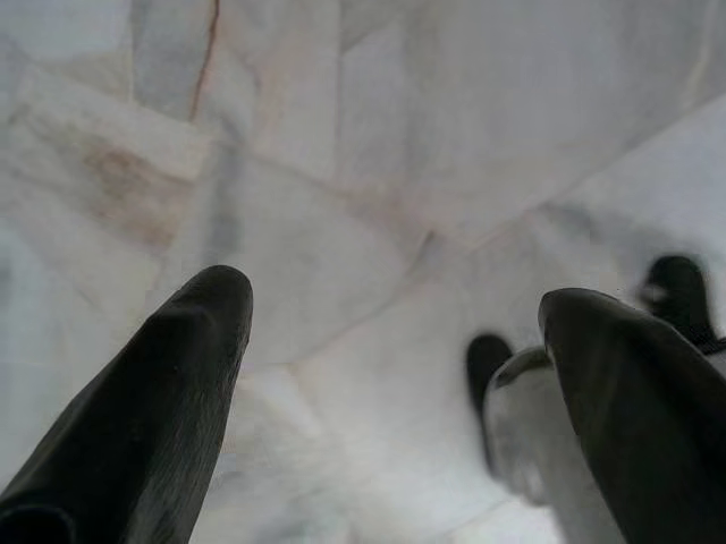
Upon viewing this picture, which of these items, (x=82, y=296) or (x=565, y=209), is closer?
(x=565, y=209)

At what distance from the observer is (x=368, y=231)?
638 mm

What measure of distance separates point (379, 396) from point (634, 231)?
1.312 ft

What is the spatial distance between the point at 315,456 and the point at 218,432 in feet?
2.001

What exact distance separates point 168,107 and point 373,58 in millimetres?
306

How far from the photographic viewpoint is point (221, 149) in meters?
0.663

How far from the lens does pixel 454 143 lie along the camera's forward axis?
2.045ft

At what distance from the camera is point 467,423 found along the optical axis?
622 mm

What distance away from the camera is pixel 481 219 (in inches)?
24.35

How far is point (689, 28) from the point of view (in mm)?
583

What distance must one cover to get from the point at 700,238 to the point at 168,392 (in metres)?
0.696

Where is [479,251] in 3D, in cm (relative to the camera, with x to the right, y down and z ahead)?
(15.2, -2.9, 61.9)

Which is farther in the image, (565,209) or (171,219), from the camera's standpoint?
(171,219)

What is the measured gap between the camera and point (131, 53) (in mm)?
684

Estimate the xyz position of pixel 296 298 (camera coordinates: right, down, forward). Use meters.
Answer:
(-0.096, 0.037, 0.650)

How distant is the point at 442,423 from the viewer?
0.626 m

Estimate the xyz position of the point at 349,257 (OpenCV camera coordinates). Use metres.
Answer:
(-0.021, -0.020, 0.641)

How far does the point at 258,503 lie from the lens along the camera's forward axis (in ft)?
2.168

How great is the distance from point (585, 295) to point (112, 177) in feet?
2.445

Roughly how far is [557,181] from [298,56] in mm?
394
